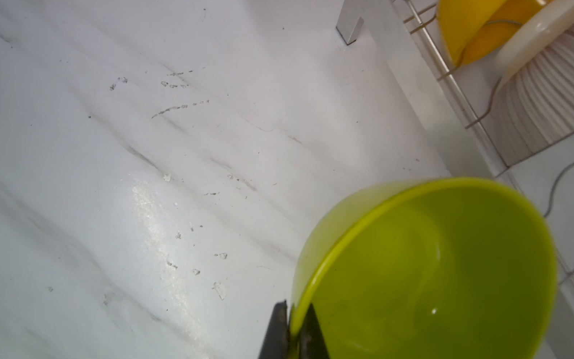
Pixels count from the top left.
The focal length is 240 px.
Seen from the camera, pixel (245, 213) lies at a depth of 199 millimetres.
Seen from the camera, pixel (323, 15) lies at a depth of 220 millimetres.
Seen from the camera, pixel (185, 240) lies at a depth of 195 millimetres.
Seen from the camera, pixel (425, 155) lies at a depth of 209 millimetres.
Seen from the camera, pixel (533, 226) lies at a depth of 88 millimetres.
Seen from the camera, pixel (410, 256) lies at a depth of 131 millimetres.
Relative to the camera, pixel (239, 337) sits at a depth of 189 millimetres.
